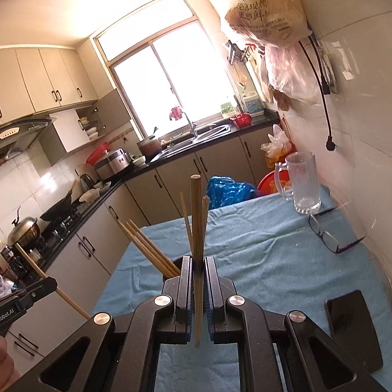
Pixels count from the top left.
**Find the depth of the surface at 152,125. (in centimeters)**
Close to 208 cm.

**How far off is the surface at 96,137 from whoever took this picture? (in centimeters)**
Around 193 cm.

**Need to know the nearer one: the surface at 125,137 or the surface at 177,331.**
Closer: the surface at 177,331

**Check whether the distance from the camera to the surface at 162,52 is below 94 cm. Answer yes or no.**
No

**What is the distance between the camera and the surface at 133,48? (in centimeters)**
Looks like 164 cm.

